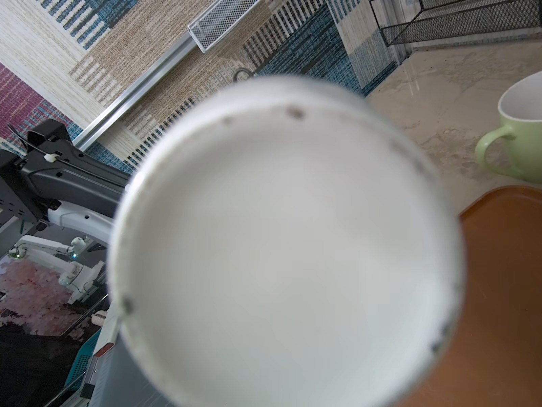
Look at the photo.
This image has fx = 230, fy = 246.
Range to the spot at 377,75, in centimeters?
72
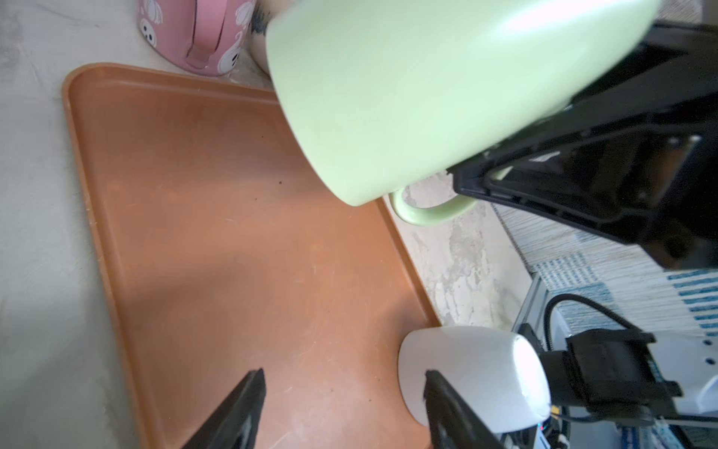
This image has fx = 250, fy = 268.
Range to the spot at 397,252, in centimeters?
32
